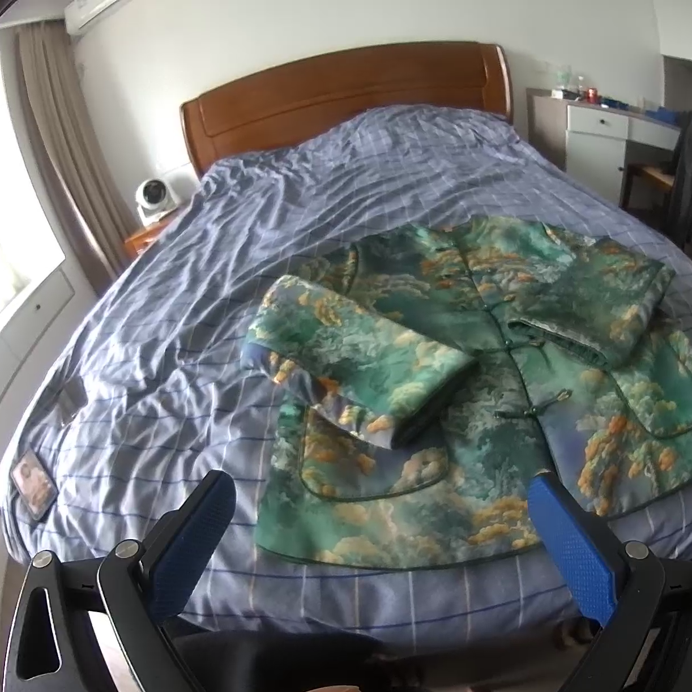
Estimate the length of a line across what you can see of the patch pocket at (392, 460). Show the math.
Physical span ≈ 14.1 cm
Opposite edges: (300, 452), (448, 466)
Span in pixels = √((448 − 300)² + (466 − 452)²) = 149 px
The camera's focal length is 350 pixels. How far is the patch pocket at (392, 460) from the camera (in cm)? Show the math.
Depth = focal length × physical span / span in pixels = 350 × 14.1 / 149 = 33.1 cm
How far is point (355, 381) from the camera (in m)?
0.377
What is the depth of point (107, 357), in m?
0.566
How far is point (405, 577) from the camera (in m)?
0.271
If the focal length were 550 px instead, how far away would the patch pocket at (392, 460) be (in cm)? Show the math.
Depth = focal length × physical span / span in pixels = 550 × 14.1 / 149 = 52.0 cm
